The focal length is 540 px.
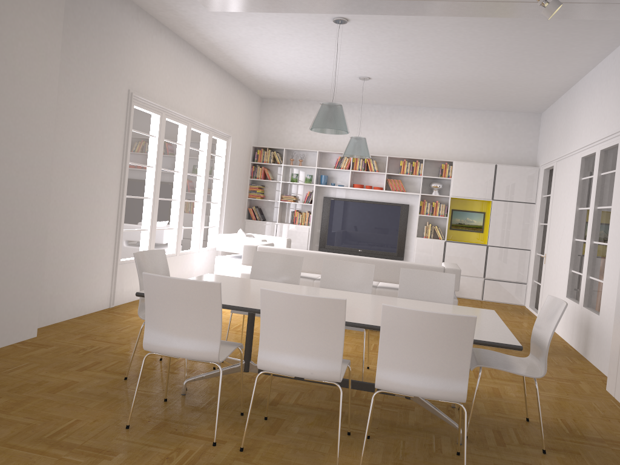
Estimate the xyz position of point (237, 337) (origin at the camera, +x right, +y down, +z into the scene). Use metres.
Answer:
(-0.73, 1.18, 5.44)

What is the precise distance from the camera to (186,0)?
231 inches

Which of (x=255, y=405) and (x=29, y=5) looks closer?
(x=255, y=405)

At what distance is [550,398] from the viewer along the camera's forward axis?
4448mm

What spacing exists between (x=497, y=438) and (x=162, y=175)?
17.5 ft

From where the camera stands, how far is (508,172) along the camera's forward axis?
9.60m

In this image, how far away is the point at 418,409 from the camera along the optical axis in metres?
3.90

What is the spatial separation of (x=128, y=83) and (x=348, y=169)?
16.8ft

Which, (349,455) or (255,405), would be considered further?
(255,405)

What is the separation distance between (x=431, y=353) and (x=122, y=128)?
466cm

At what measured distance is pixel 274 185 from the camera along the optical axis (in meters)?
10.8

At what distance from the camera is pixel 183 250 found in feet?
26.6

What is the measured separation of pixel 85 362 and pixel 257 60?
5319 millimetres

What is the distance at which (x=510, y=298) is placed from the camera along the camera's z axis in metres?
9.61

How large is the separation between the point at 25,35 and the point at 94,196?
6.14 ft

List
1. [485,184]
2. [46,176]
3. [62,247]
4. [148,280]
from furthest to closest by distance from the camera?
[485,184], [62,247], [46,176], [148,280]

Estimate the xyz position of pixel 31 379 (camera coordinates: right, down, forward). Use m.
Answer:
(-1.95, 1.11, 3.75)

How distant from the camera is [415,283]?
4723 mm

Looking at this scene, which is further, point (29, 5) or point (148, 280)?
point (29, 5)

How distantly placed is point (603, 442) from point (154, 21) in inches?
246

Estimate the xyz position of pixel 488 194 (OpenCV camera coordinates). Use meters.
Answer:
(3.22, -0.49, 9.68)

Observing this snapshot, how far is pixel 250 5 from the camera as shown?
5.34 meters

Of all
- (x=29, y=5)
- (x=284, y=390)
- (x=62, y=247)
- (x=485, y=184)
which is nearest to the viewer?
(x=284, y=390)
